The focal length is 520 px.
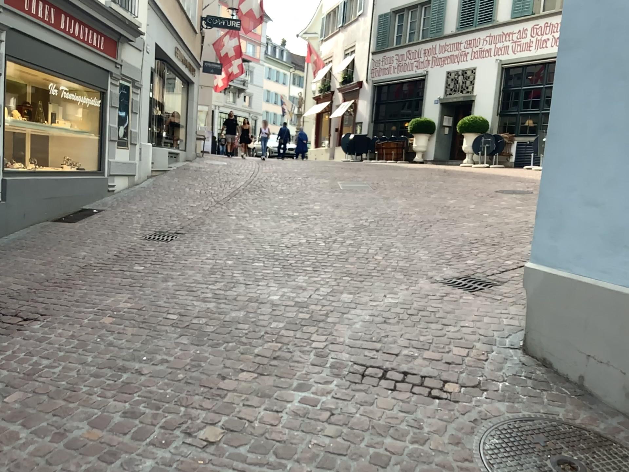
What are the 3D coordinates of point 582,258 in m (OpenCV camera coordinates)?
(1.49, 0.12, 2.85)

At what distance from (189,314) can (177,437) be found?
1.55m

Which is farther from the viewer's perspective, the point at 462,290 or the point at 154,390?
the point at 462,290

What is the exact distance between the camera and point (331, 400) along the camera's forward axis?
8.48 feet

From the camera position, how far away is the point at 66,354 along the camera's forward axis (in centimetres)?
312

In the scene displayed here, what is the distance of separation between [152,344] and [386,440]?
165 centimetres

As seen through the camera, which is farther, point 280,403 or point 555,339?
point 555,339

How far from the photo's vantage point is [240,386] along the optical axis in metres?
2.72

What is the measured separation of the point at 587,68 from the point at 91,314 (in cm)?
355

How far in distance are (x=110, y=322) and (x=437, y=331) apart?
2.24m

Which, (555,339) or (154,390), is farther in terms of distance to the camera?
(555,339)

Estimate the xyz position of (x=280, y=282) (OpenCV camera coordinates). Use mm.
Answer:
(-255, 403, 4547)

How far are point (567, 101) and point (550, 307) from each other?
45.9 inches

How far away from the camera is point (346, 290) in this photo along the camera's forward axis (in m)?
4.33

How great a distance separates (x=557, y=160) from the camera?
2988 mm

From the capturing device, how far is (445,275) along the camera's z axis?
481 centimetres

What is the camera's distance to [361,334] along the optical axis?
11.1 ft

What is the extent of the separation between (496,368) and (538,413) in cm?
44

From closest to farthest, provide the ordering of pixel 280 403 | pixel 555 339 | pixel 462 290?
1. pixel 280 403
2. pixel 555 339
3. pixel 462 290

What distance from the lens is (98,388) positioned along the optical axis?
2.71 meters

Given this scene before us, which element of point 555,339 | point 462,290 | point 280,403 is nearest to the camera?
point 280,403

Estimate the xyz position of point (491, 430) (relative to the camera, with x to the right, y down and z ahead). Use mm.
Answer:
(827, 881, 2379)

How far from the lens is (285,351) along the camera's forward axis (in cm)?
313
